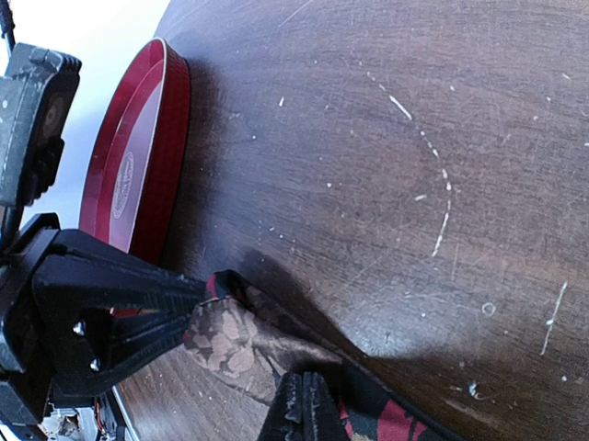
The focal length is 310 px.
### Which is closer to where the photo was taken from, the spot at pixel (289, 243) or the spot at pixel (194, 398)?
That's the spot at pixel (289, 243).

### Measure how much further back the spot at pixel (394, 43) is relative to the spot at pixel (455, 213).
Close to 2.1 cm.

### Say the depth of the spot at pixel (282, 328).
The depth is 10.6 cm.

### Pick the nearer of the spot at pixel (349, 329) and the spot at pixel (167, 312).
The spot at pixel (349, 329) is nearer.

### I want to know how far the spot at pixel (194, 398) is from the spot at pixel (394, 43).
About 19.6 cm.

